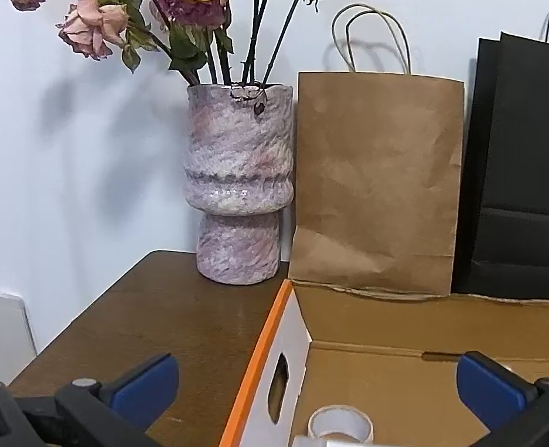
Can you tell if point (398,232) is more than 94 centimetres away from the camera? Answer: No
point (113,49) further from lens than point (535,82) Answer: Yes
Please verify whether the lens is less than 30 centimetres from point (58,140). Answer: No
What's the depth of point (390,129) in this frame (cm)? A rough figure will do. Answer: 49 centimetres
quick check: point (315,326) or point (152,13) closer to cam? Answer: Point (315,326)
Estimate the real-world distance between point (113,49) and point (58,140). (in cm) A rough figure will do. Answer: 18 centimetres
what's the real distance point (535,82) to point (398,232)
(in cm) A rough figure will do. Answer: 24 centimetres
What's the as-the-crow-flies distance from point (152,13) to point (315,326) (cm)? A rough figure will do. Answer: 41 centimetres
